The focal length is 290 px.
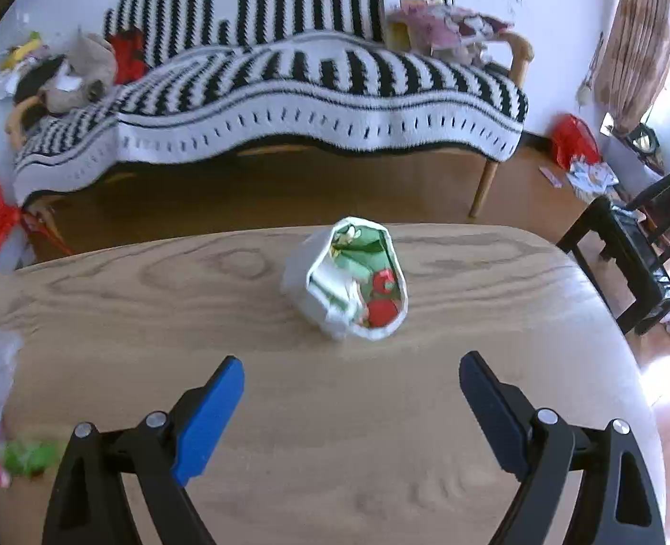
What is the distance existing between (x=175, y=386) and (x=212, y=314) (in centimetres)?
5.6

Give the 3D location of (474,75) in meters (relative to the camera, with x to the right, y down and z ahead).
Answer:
(0.347, -0.510, 0.558)

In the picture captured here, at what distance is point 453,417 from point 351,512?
3.17 inches

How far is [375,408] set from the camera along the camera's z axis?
0.152 metres

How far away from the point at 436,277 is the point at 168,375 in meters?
0.201

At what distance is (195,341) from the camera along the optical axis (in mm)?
174

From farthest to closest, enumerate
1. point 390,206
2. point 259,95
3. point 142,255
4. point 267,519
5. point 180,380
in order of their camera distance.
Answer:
point 390,206, point 259,95, point 142,255, point 180,380, point 267,519

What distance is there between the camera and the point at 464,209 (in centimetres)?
99.4

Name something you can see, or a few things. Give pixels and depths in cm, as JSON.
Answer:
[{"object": "wooden table", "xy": [113, 301], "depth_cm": 18.9}, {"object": "crumpled paper cup", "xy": [346, 282], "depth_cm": 14.2}]

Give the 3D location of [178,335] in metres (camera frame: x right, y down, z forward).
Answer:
(-0.108, 0.042, 0.176)

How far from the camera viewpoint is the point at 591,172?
1.259 m

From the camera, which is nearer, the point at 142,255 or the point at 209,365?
the point at 209,365

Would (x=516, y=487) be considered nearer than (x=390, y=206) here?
Yes

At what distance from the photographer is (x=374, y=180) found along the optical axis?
1.072m

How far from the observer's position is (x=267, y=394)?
15.6 centimetres

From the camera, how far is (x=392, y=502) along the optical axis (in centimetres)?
11.7

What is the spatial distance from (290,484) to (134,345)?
14.1cm

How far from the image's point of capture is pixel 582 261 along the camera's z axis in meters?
0.877
